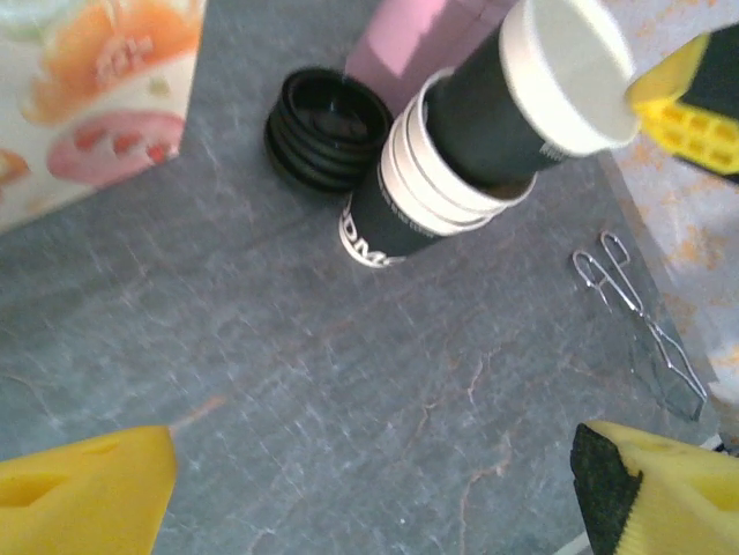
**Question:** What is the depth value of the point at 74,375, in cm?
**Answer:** About 25.7 cm

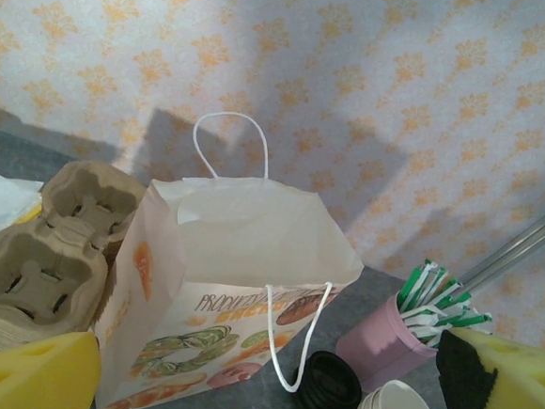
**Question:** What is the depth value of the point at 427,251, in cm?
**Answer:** About 86.8 cm

